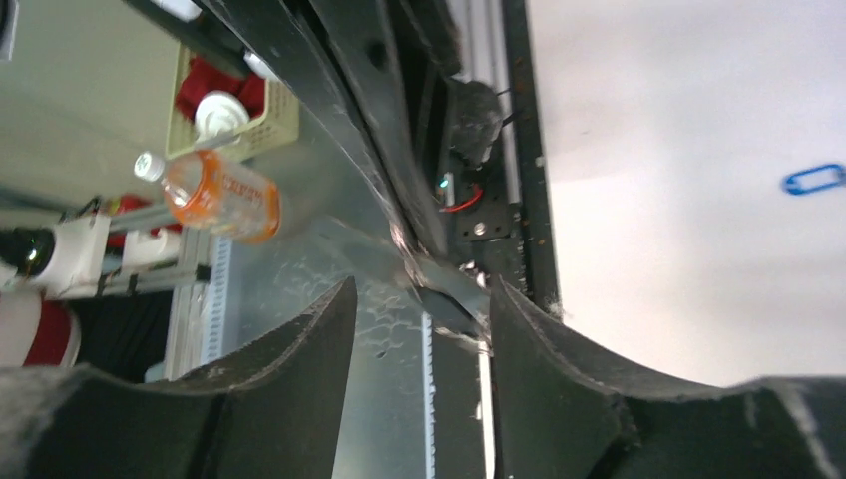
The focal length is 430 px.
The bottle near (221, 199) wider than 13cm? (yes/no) No
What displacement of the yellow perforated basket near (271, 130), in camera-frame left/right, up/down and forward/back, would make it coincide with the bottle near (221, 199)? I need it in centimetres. Left by 2.7cm, then down by 11.5cm, then back by 10.4cm
